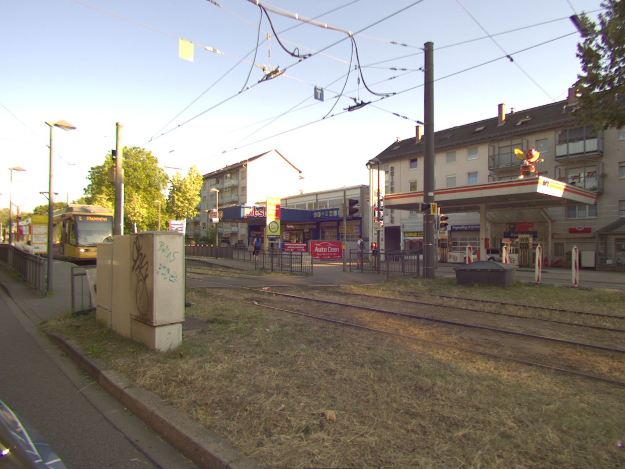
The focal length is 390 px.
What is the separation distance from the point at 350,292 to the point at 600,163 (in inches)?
1177

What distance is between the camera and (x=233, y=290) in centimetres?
1148

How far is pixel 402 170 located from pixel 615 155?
20851 millimetres

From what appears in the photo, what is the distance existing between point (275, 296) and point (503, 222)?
32.3 m

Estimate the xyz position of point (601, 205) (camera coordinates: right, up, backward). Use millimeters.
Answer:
(23158, 2232, -30185)

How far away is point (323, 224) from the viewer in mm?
55862

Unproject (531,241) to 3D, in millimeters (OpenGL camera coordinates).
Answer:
(15166, -483, -26325)

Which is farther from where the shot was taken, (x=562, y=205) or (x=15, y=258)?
(x=562, y=205)

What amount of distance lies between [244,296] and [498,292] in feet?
22.3

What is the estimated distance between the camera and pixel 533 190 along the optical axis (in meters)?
21.6

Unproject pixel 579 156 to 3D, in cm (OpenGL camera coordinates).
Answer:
(2169, 611, -3063)

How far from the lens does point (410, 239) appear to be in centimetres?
4510

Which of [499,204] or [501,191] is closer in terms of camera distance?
[501,191]

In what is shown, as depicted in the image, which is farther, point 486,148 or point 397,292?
point 486,148

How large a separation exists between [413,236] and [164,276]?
42.3 meters

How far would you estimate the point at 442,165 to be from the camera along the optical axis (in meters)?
41.7

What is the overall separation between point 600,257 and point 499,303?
25.8 metres

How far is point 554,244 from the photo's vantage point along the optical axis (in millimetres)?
32808

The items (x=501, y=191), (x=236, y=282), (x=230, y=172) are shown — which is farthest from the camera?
(x=230, y=172)

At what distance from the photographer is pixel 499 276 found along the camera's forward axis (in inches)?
433

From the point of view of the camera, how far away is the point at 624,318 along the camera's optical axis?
23.4ft

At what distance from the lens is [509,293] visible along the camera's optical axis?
1012 centimetres

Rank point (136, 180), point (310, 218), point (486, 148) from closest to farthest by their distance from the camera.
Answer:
1. point (486, 148)
2. point (310, 218)
3. point (136, 180)
